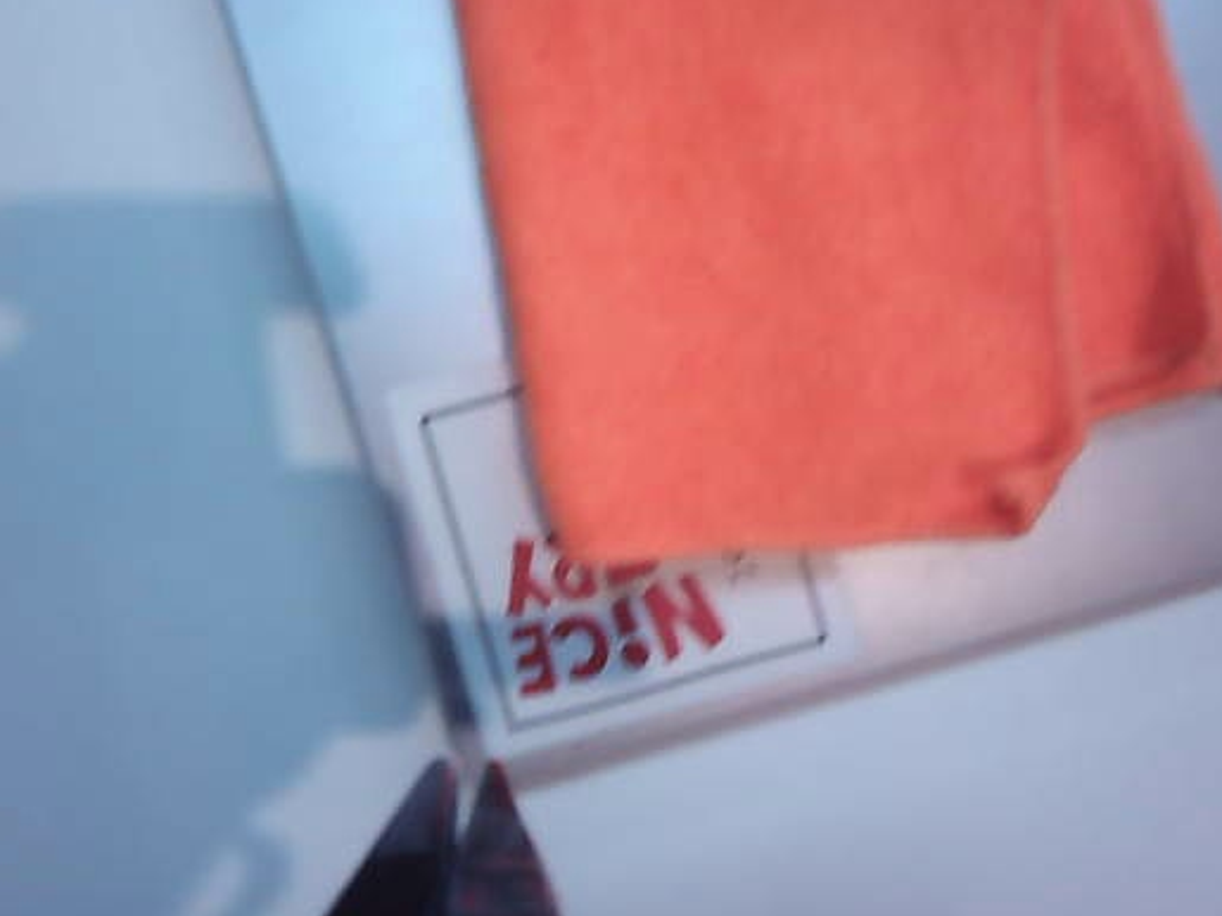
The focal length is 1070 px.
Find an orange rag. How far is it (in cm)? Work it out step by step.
Pixel: (860, 217)
Edge pixels: (501, 251), (1189, 122)
Apparent size = sqrt((1189 - 501)^2 + (251 - 122)^2) = 700 px
Actual size: about 15.8 cm
Depth = focal length * actual size / apparent size = 1070 * 15.8 / 700 = 24.2 cm
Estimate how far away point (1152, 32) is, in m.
0.243
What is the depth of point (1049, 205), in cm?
23.8
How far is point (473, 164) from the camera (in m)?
0.250
